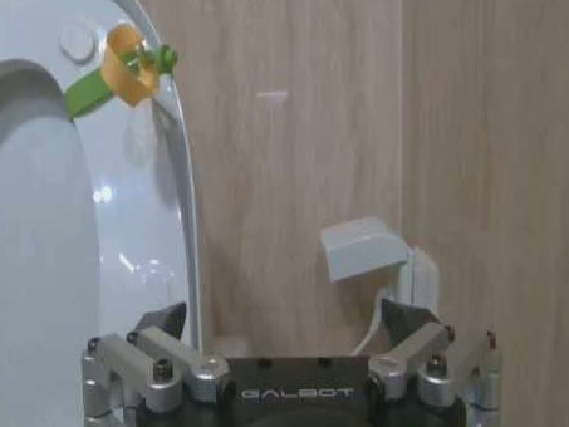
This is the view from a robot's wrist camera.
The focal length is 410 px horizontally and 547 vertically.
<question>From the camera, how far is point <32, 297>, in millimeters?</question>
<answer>422 millimeters</answer>
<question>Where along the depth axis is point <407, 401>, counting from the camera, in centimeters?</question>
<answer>13.1 centimeters</answer>
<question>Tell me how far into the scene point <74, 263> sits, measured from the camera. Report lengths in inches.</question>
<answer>16.6 inches</answer>
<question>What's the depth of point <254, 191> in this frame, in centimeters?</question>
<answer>80.5 centimeters</answer>
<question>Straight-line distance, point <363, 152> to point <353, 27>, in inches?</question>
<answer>7.1 inches</answer>
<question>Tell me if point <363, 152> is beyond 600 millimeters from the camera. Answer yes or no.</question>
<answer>Yes</answer>
